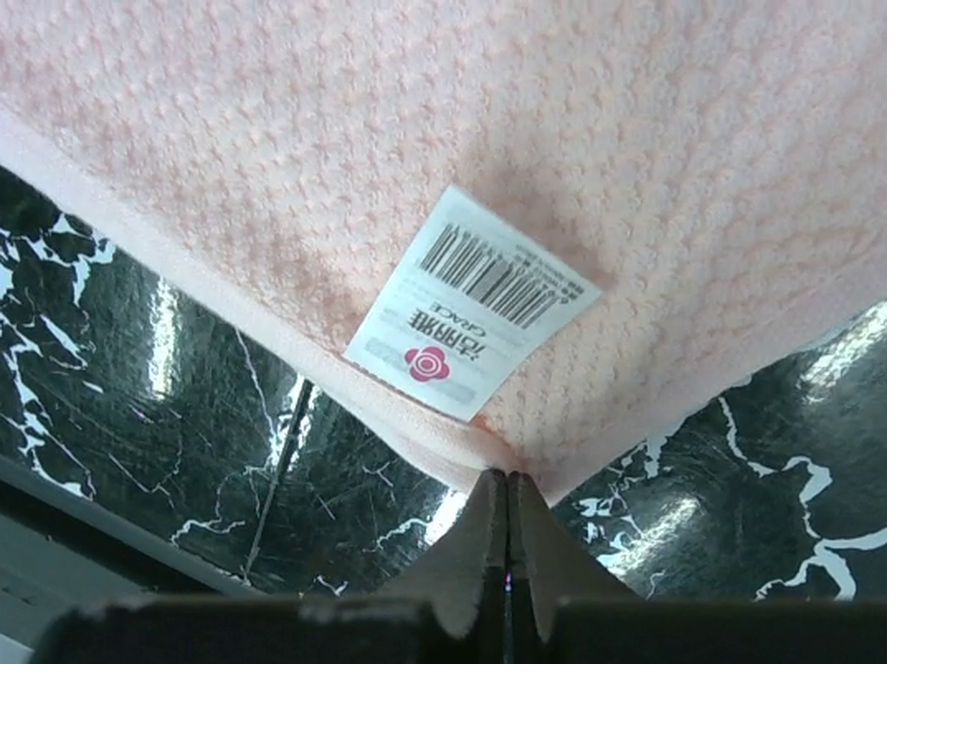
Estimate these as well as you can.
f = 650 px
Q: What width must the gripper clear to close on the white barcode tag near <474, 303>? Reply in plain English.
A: The white barcode tag near <474, 303>: about 3.0 centimeters.
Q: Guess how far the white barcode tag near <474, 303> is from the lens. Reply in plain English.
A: Somewhere near 12.1 centimeters.
